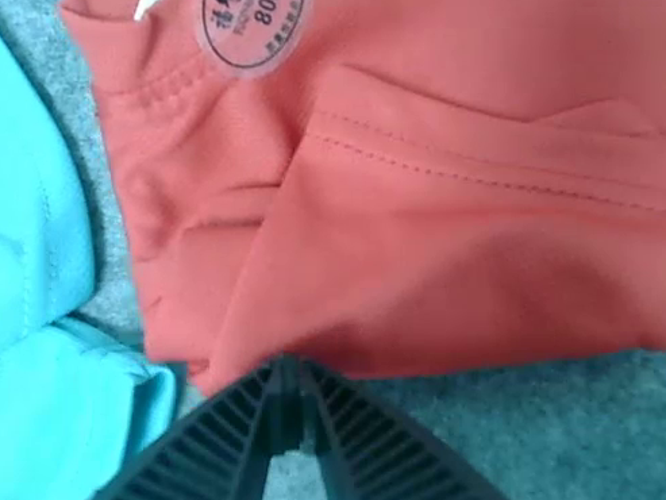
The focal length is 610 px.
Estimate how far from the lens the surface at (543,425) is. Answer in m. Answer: approx. 0.136 m
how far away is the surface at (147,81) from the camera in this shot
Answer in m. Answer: approx. 0.154 m
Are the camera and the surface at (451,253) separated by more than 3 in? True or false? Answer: true
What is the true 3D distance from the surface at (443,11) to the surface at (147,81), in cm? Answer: approx. 7.5 cm
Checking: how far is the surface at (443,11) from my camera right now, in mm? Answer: approx. 150 mm
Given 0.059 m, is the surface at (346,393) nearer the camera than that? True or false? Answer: false
